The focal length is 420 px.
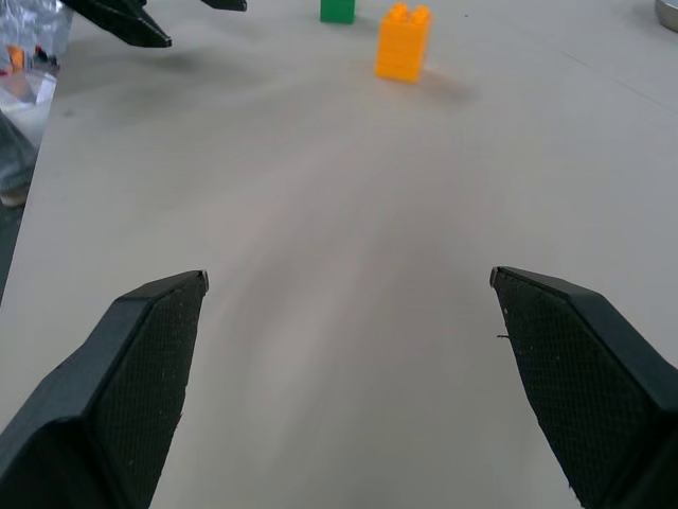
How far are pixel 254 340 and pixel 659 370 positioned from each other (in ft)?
0.378

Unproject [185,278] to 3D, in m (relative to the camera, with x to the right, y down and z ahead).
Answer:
(-0.033, 0.005, 0.093)

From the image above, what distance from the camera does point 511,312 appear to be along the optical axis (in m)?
0.095

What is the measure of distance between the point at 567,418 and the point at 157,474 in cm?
7.2

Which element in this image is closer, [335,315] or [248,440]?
[248,440]

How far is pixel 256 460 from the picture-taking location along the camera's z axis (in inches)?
4.55

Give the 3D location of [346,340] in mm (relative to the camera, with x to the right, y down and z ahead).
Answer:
(5, 31, 150)

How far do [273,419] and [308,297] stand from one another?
50 mm

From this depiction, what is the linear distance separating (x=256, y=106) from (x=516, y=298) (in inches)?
8.46

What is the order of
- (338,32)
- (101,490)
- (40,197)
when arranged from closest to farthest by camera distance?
(101,490) → (40,197) → (338,32)

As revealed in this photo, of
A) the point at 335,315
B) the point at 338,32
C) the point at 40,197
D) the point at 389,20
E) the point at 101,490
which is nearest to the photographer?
the point at 101,490

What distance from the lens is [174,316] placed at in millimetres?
82

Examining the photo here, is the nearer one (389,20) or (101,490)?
(101,490)

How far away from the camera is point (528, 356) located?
8.7cm

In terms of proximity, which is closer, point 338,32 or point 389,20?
point 389,20

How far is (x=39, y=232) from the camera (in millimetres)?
181

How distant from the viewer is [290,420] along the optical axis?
127 millimetres

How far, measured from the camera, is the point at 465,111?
0.899 feet

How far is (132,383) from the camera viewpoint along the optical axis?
0.064 metres

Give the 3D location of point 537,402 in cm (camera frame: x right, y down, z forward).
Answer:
(4.1, 2.9, 8.2)

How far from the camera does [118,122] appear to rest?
0.795 feet

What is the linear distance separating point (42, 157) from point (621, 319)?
0.852 ft
